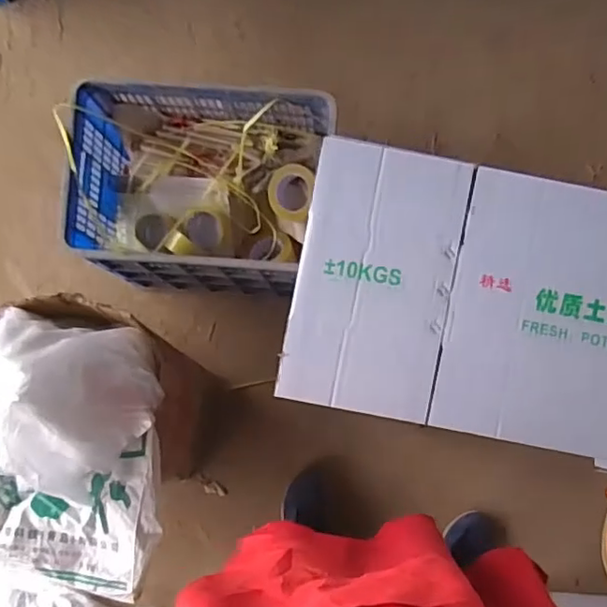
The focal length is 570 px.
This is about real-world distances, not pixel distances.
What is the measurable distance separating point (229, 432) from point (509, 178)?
86.9 cm

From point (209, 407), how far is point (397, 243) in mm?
687

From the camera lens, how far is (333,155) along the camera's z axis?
0.942m

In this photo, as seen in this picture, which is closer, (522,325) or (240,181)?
(522,325)

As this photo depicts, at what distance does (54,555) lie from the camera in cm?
112.0

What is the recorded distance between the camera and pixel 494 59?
150.9cm

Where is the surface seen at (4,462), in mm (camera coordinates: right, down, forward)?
(-483, 270, 961)

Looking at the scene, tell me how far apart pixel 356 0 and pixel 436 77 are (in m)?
0.284

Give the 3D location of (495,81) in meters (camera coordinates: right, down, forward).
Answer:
(0.489, -0.529, 1.499)

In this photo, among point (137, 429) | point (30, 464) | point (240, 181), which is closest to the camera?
point (30, 464)

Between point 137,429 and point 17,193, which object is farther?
point 17,193

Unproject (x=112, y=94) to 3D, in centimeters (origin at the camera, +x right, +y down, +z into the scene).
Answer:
(-38.1, -41.0, 134.8)

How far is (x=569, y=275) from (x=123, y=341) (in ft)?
2.666

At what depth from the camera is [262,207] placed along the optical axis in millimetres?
1348

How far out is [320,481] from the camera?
128.8cm

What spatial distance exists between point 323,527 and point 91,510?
501 millimetres

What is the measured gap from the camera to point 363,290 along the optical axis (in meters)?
0.908

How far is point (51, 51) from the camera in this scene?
168.3 centimetres

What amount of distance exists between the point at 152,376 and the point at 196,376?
24.0 cm

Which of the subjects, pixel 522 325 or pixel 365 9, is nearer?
pixel 522 325

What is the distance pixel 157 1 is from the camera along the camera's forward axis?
1670mm

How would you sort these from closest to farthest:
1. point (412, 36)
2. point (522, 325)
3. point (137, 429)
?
point (522, 325) → point (137, 429) → point (412, 36)

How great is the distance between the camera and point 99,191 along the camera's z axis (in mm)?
1358
